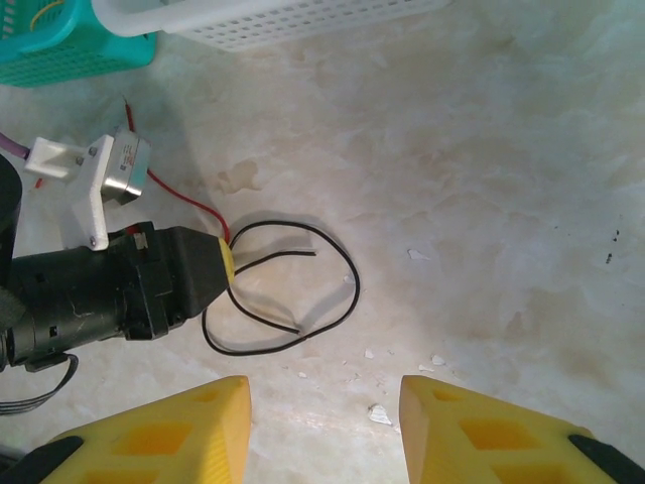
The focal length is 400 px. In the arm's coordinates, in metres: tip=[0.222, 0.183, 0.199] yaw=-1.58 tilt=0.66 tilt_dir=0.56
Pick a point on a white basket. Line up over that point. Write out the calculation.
White basket: pixel (177, 17)
Going straight down, the gripper lands at: (431, 322)
Error right in the picture ≈ -0.127 m
Error up in the picture ≈ 0.183 m
Picture right, in the arm's axes = (cos(yaw), sin(yaw)) = (cos(-1.58), sin(-1.58)) = (-0.009, -1.000)
Picture up, in the arm's axes = (-sin(yaw), cos(yaw)) = (1.000, -0.009)
Move = error right × picture right + error up × picture up = -0.127 × (-0.009, -1.000) + 0.183 × (1.000, -0.009) = (0.184, 0.125) m
Target = tip + move = (0.222, 0.183) + (0.184, 0.125) = (0.406, 0.308) m
Length of the move = √(0.184² + 0.125²) = 0.222 m
Already lined up (within 0.02 m)? 0.222 ≥ 0.02, so no
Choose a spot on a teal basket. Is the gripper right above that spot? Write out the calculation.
Teal basket: pixel (68, 49)
Going straight down, the gripper lands at: (431, 322)
Error right in the picture ≈ -0.269 m
Error up in the picture ≈ 0.215 m
Picture right, in the arm's axes = (cos(yaw), sin(yaw)) = (cos(-1.58), sin(-1.58)) = (-0.009, -1.000)
Picture up, in the arm's axes = (-sin(yaw), cos(yaw)) = (1.000, -0.009)
Move = error right × picture right + error up × picture up = -0.269 × (-0.009, -1.000) + 0.215 × (1.000, -0.009) = (0.217, 0.267) m
Target = tip + move = (0.222, 0.183) + (0.217, 0.267) = (0.439, 0.450) m
Length of the move = √(0.217² + 0.267²) = 0.344 m
Lined up (within 0.02 m)? 0.344 ≥ 0.02, so no
